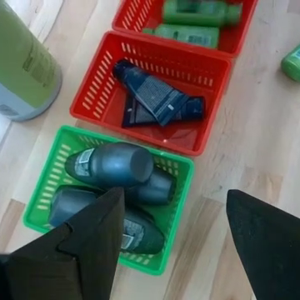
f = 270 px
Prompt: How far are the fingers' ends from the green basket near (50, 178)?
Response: The green basket near (50, 178) is located 21.7 cm from the end effector's fingertips.

